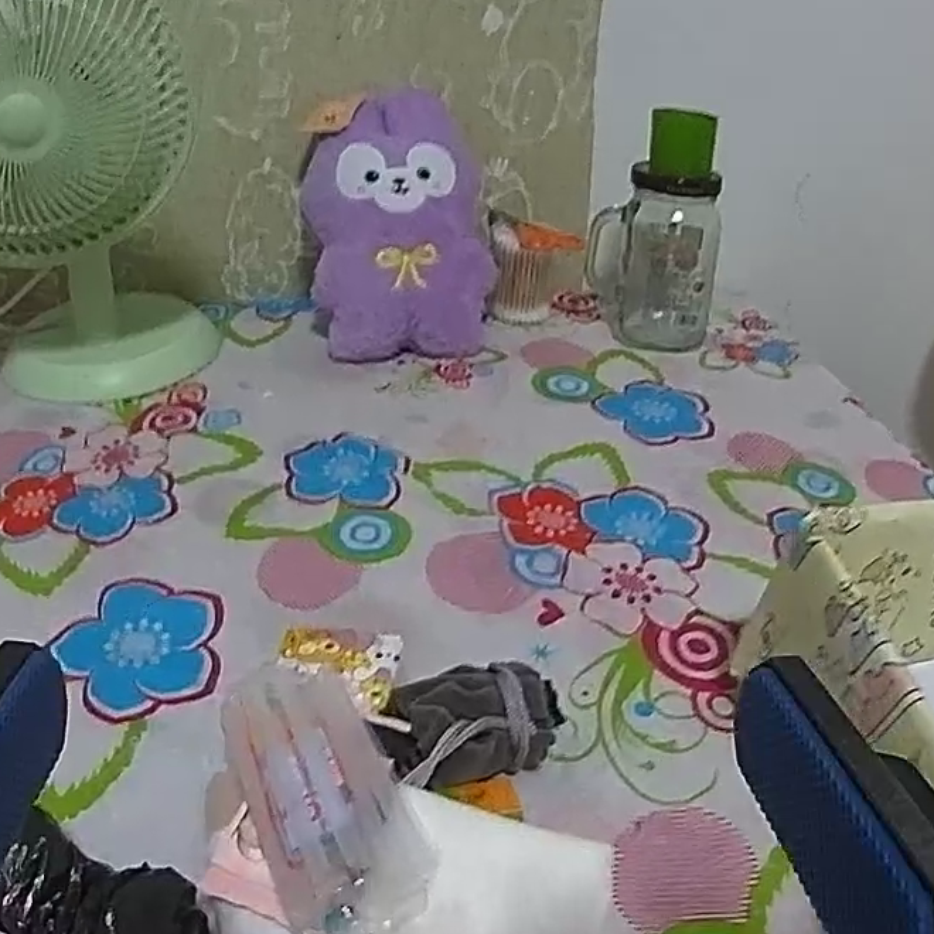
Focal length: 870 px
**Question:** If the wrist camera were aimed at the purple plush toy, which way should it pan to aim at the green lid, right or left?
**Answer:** Right.

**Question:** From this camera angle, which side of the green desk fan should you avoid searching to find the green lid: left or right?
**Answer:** Left.

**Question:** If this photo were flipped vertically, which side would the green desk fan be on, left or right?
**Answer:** Left.

